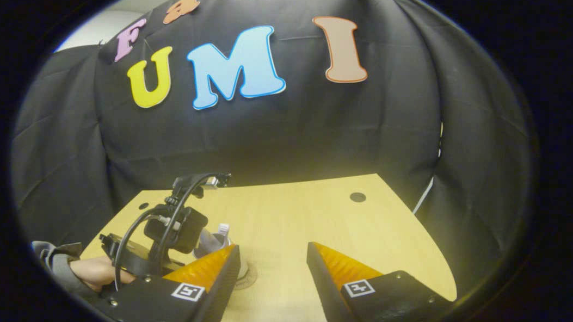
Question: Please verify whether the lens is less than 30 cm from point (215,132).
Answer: No.

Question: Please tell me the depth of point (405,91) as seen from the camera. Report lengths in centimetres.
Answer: Point (405,91) sits about 46.9 cm away.

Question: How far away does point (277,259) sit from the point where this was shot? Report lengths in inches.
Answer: Depth: 13.2 in.

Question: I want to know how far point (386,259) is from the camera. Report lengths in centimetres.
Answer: The camera is 28.4 cm from point (386,259).

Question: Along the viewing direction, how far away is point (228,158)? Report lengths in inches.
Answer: Maybe 25.7 in.

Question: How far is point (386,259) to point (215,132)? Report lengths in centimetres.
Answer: ~69.9 cm

